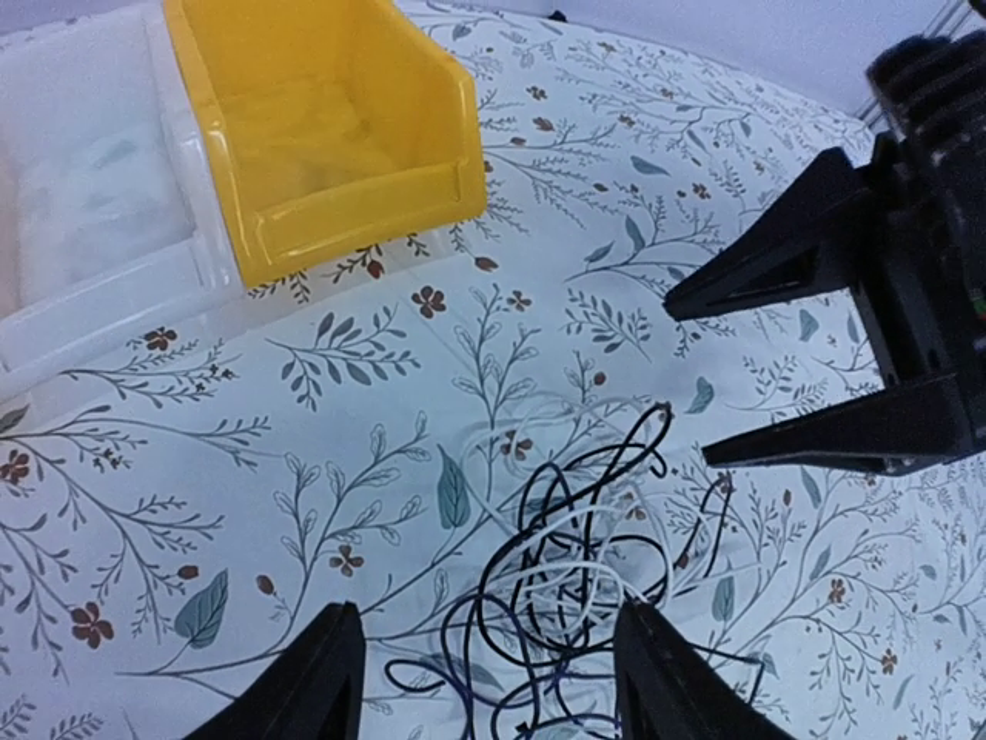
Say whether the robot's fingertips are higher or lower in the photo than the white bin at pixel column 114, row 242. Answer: Lower.
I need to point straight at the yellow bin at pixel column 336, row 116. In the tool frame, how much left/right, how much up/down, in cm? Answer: Left by 9.3 centimetres, up by 9.9 centimetres.
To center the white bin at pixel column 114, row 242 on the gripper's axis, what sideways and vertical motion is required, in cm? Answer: Left by 18.7 centimetres, up by 5.0 centimetres.
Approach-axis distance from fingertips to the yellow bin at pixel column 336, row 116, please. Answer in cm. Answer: 26.0 centimetres.
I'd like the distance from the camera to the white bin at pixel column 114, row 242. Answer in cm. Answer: 21.2 centimetres.
